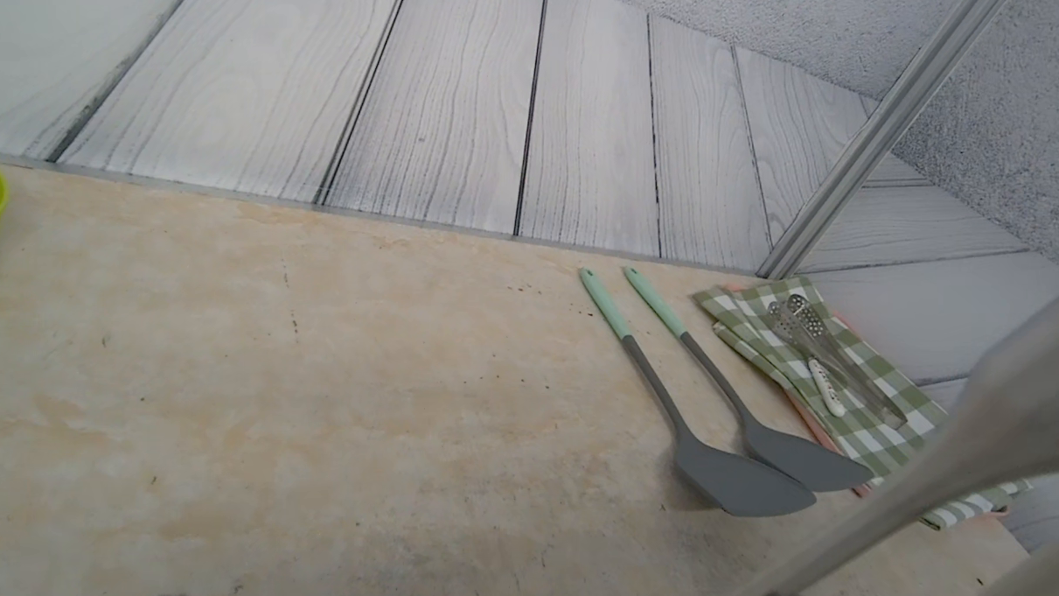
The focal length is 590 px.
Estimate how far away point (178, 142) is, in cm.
50.3
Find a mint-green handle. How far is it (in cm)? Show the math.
Pixel: (588, 277)
Endpoints: (582, 268), (625, 336)
Apparent span = sqrt((625 - 582)**2 + (336 - 268)**2) = 80 px
Actual span ~ 8.9 cm
Depth = focal length * actual span / apparent span = 590 * 8.9 / 80 = 65.6 cm
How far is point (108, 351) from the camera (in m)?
0.369
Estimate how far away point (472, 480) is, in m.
0.399
